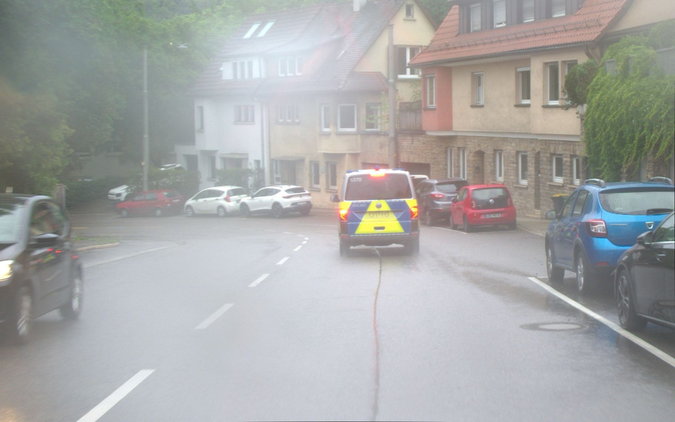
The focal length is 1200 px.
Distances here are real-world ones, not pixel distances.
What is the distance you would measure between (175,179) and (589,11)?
34116 mm

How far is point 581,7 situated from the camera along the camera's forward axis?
39754 millimetres

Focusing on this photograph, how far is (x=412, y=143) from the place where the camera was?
2171 inches

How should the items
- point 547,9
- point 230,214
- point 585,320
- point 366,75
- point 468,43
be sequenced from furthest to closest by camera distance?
point 230,214 → point 366,75 → point 468,43 → point 547,9 → point 585,320

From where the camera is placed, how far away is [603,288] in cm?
1636

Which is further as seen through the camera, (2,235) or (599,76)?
(599,76)

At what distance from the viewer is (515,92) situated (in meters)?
44.5

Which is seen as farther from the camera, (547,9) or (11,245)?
(547,9)

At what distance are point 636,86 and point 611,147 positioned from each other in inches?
125

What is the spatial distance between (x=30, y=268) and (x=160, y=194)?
5347cm

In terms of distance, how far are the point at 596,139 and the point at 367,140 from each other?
2643 cm

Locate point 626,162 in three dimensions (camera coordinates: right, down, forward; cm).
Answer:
(726, -109, 3003)

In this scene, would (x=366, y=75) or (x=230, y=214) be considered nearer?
(x=366, y=75)

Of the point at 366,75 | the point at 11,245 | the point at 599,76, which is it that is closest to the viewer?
the point at 11,245

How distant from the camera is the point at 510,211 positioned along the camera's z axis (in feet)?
123

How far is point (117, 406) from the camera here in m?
8.54

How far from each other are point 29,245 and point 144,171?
57.9m

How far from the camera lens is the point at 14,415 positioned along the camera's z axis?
8129 mm

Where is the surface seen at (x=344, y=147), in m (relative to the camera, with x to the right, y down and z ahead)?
(0.42, -2.83, 58.55)

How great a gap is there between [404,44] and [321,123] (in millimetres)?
5867

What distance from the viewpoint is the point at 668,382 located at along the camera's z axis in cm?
947

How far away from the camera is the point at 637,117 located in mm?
27672

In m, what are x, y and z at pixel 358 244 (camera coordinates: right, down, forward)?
(0.52, 0.84, 26.68)
